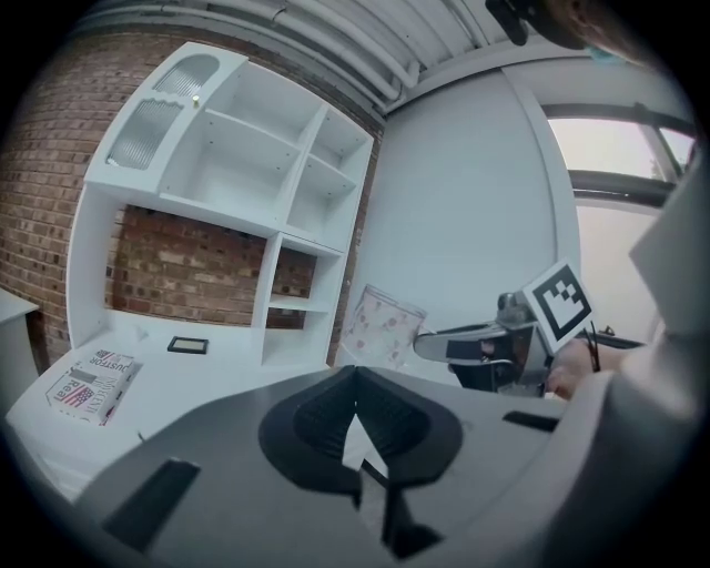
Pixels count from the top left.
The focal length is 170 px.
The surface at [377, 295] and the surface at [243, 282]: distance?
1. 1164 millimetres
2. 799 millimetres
2.
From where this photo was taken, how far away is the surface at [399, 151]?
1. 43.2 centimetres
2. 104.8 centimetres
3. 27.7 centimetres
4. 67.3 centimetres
2.
